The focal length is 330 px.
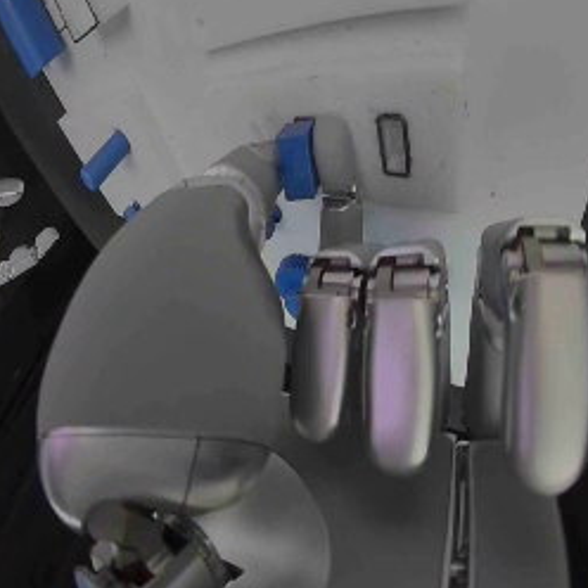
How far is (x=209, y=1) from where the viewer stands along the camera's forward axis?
9.8 cm

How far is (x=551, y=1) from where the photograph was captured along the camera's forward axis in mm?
56

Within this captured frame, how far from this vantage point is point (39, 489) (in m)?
0.89

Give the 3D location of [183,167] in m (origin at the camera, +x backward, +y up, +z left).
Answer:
(-0.207, 0.068, 0.076)

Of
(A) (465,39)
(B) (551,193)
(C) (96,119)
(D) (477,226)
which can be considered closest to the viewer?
(A) (465,39)

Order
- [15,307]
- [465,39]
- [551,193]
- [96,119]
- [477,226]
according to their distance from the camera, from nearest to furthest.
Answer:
[465,39], [551,193], [477,226], [96,119], [15,307]

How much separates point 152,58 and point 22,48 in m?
0.12

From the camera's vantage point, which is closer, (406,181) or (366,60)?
(366,60)

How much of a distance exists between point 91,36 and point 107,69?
0.071 ft

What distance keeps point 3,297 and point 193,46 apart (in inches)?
55.54

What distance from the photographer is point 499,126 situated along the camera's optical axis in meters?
0.09

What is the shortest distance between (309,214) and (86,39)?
0.575 ft

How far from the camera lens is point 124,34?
0.460 feet

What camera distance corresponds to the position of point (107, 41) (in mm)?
149

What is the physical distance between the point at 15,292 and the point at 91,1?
4.558 feet

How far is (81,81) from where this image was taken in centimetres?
19.2

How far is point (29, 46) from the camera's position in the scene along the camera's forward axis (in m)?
0.15

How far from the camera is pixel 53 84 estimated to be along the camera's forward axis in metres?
0.22

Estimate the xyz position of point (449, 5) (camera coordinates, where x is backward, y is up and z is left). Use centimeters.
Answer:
(-7.2, 6.5, -4.7)

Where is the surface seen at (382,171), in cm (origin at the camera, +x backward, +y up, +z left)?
(-12.3, 3.8, -3.6)

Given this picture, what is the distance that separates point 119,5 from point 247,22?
0.08 metres

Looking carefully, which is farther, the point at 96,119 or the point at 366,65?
the point at 96,119

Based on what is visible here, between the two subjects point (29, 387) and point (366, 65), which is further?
point (29, 387)
